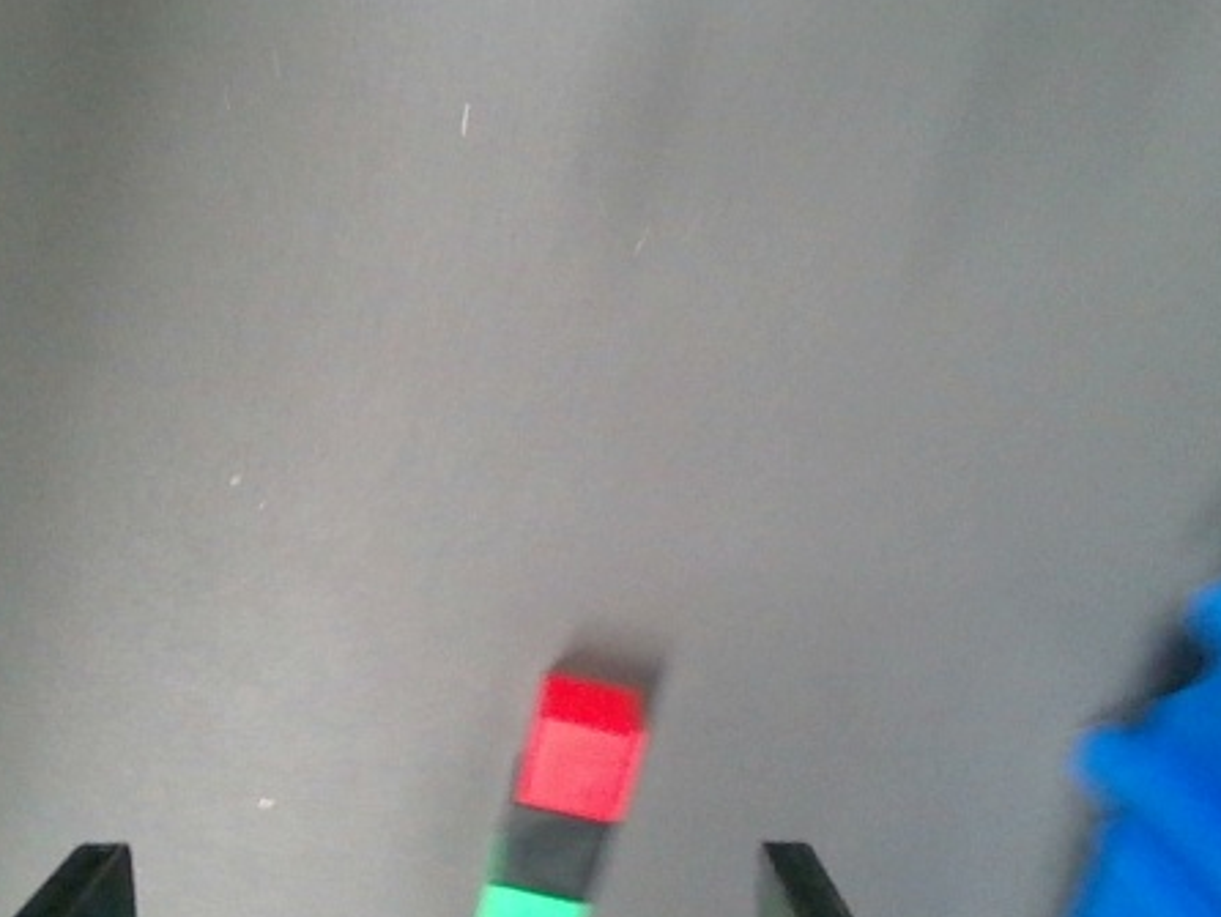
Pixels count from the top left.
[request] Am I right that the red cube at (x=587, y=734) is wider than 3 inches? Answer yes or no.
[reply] no
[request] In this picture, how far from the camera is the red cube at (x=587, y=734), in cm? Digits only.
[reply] 35.9
